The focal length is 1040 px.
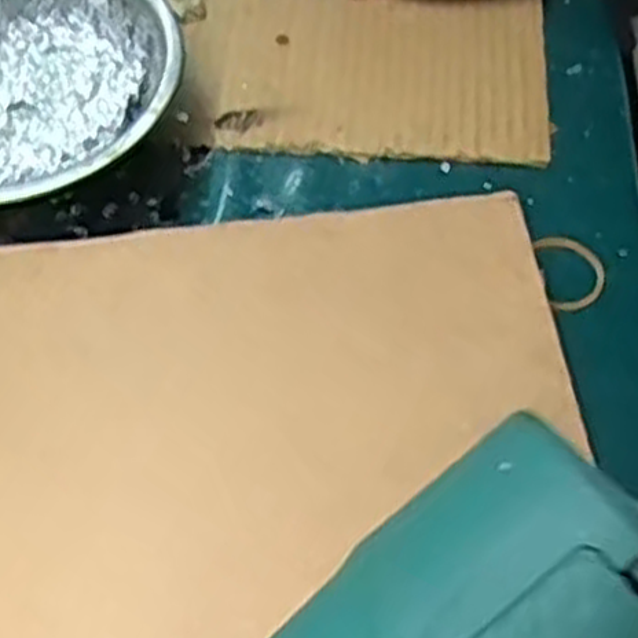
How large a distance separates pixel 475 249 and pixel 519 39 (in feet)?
0.466

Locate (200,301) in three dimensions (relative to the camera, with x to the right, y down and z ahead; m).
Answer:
(-0.038, -0.006, 0.331)

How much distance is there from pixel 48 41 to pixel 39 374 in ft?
0.568

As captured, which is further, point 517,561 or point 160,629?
point 160,629

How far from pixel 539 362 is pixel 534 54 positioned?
0.582 feet

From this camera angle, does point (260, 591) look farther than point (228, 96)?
No

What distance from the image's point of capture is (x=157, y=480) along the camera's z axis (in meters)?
0.300

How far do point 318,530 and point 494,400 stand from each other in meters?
0.064

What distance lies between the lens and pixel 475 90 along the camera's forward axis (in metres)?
0.421

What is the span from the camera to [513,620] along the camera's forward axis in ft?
0.448

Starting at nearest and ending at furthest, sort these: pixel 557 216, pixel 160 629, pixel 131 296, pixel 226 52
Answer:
pixel 160 629
pixel 131 296
pixel 557 216
pixel 226 52

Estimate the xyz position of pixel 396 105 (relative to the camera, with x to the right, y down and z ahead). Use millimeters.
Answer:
(31, -86, 417)

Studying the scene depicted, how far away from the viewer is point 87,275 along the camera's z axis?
33.6cm

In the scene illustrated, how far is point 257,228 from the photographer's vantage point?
345mm

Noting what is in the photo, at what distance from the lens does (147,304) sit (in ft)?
1.086

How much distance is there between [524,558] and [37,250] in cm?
24.1

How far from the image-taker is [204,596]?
0.279 metres

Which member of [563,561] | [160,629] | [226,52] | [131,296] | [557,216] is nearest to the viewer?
[563,561]

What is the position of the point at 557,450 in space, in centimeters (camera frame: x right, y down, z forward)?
(3.3, 1.8, 14.3)

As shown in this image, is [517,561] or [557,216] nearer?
[517,561]

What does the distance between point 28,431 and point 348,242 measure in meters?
0.117

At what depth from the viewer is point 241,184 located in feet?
1.325

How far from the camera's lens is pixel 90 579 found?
0.925 feet
